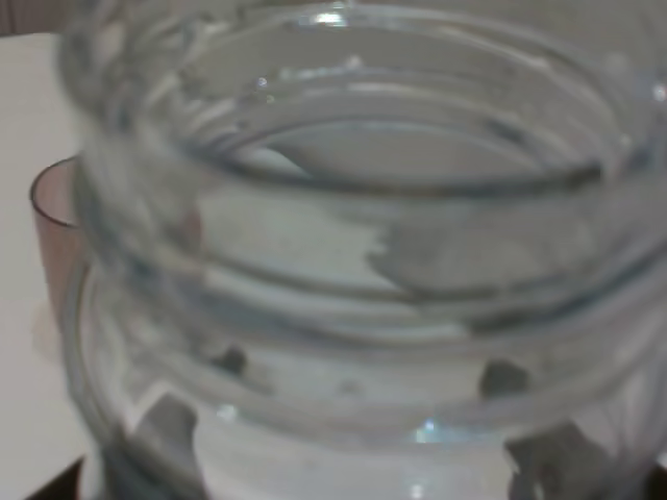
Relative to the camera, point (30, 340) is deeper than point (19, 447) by 0.053m.
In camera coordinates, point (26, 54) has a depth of 0.656m.
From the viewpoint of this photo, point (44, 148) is 0.528m away.
